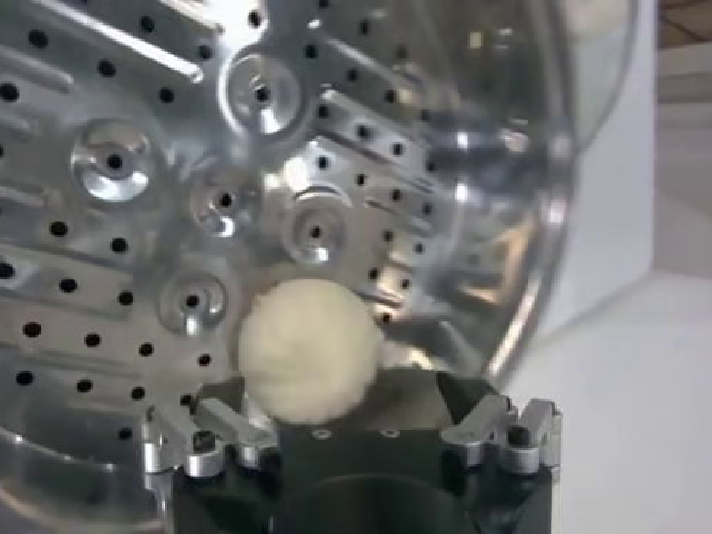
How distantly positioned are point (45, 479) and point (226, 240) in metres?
0.133

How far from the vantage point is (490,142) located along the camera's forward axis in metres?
0.261

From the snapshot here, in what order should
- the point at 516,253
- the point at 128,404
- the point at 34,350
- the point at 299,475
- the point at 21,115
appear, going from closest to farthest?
the point at 299,475 → the point at 21,115 → the point at 34,350 → the point at 128,404 → the point at 516,253

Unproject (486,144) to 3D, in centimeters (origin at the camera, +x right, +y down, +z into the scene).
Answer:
(7.0, -6.6, 26.4)

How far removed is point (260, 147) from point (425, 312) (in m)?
0.133

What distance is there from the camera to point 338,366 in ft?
0.795

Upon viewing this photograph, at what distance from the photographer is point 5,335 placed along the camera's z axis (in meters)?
0.193

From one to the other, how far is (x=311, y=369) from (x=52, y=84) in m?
0.165

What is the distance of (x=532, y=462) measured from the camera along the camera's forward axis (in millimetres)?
151

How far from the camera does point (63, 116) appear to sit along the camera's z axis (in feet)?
0.607

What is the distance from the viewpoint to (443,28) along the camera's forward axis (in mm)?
251

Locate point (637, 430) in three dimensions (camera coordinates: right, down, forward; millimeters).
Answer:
(264, 154, 464)

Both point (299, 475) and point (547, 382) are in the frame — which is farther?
point (547, 382)

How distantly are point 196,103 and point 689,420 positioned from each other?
0.507 meters

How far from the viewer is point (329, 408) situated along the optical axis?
9.86 inches

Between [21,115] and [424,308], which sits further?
[424,308]

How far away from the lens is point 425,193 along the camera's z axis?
281 mm

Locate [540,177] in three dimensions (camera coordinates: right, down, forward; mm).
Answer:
(89, -43, 238)

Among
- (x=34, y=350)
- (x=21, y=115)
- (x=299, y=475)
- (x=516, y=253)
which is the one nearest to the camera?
(x=299, y=475)

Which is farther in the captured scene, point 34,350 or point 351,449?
point 34,350

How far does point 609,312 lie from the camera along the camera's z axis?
628 mm

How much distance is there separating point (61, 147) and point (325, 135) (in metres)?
0.120

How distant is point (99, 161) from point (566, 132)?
207 mm
